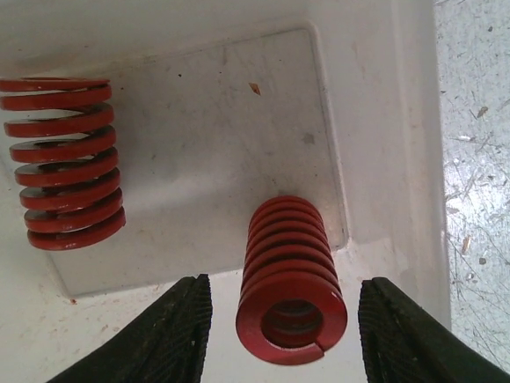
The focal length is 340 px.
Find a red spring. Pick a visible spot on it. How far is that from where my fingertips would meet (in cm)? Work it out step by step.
Where the fingertips would meet: pixel (289, 296), depth ≈ 9.5 cm
Red spring: pixel (71, 195), depth ≈ 10.2 cm
Ahead = object depth − fingertip depth = 10.2 − 9.5 = 0.7 cm
Right of the fingertips ≈ -6.6 cm
Down from the fingertips ≈ -2.8 cm
Straight-line distance = √(ahead² + right² + down²) = √(0.7² + (-6.6)² + (-2.8)²) = 7.2 cm
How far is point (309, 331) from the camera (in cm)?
9.1
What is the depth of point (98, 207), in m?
0.109
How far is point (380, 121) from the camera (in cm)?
12.7
